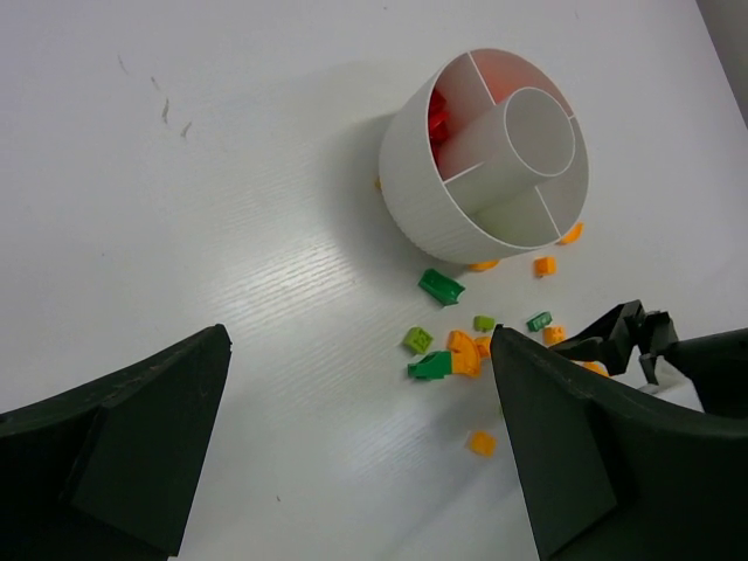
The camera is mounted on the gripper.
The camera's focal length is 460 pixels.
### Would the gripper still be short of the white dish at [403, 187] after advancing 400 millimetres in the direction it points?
no

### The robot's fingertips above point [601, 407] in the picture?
Yes.

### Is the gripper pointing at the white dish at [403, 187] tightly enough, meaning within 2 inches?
no

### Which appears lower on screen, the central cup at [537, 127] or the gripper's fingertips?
In the image, the gripper's fingertips appear lower than the central cup at [537, 127].

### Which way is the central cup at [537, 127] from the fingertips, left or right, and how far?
For the central cup at [537, 127]: 12.3 centimetres to the right.

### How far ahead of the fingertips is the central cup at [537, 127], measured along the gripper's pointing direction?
21.4 centimetres or so.

